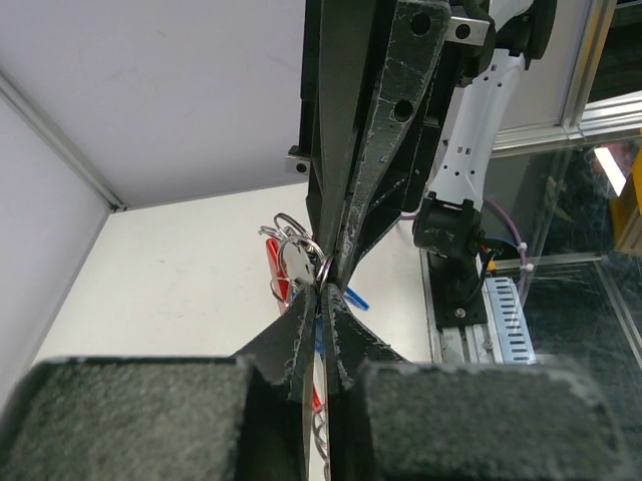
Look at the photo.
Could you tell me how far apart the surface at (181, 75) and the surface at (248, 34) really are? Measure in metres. 0.153 m
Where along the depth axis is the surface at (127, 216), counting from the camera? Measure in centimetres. 90.4 cm
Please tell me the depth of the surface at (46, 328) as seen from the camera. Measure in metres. 0.757 m
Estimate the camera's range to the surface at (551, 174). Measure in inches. 27.0 in
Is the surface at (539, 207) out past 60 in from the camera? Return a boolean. false
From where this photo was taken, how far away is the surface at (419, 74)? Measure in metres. 0.154 m
